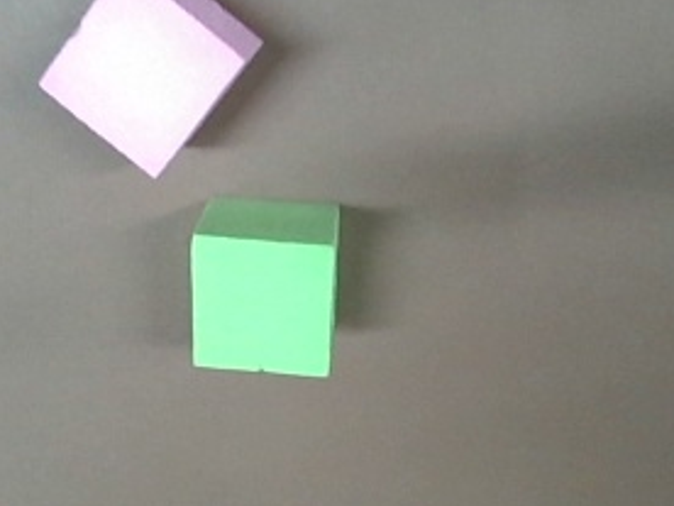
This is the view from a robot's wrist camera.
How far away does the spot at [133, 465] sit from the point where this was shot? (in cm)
49.5 cm

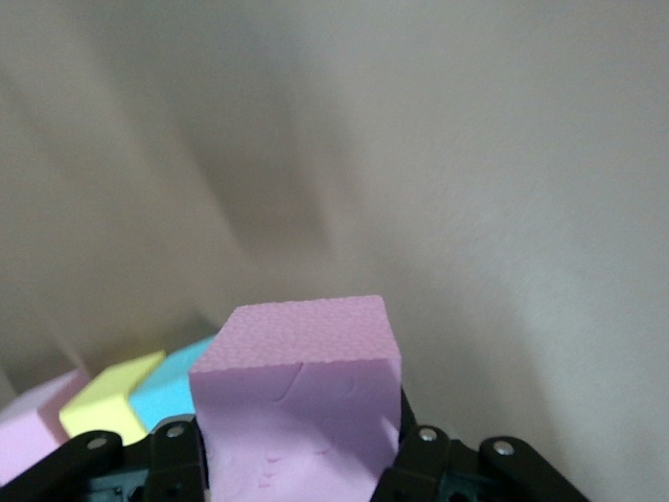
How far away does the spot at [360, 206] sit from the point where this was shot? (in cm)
28.6 cm

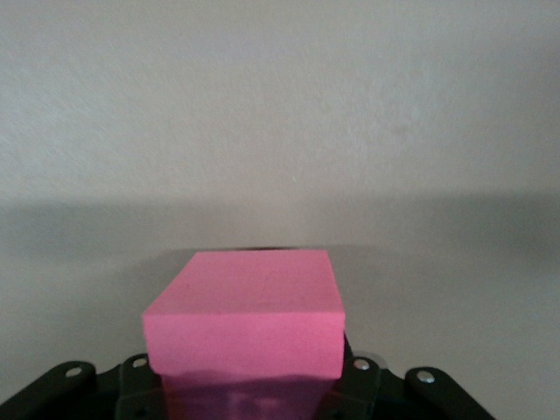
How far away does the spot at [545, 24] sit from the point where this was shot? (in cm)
17.9 cm

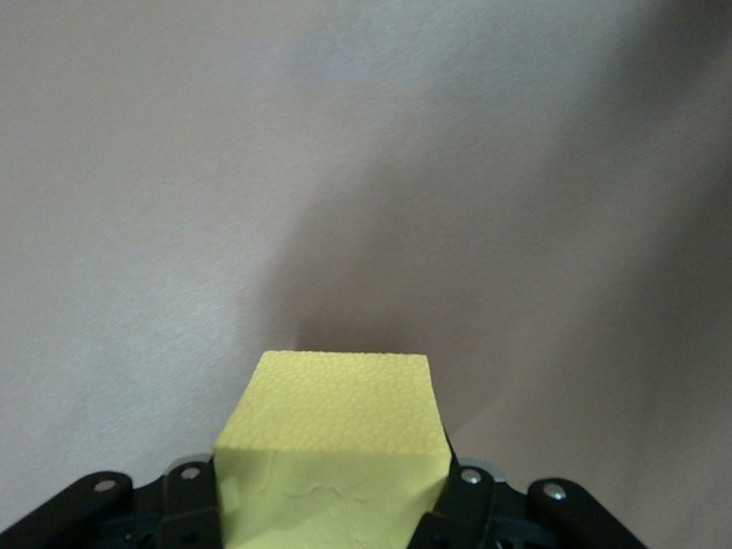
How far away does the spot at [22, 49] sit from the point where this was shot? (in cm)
15.9 cm

